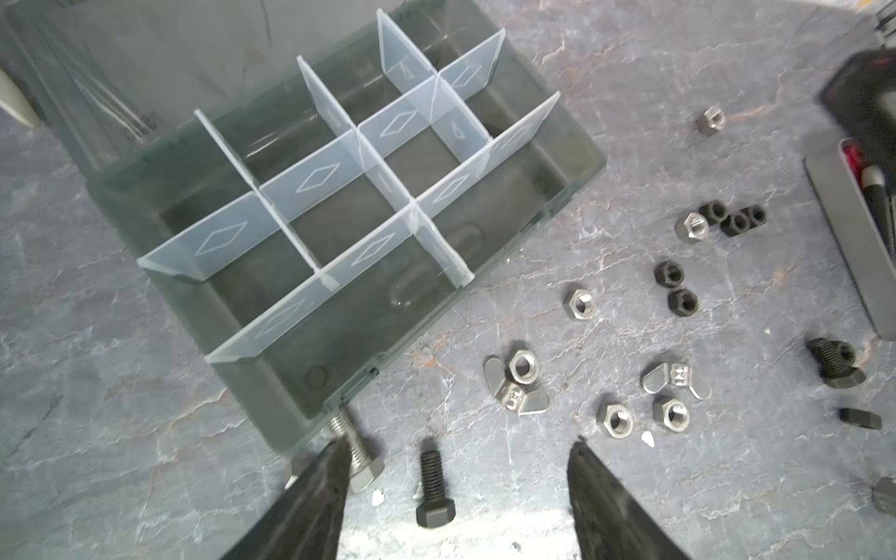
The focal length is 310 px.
1. Is the black screw at x=434, y=489 left or right of the gripper, and by how much?
1.5 centimetres left
2. need the TCP aimed at the black screw at x=434, y=489, camera frame up or down?
down
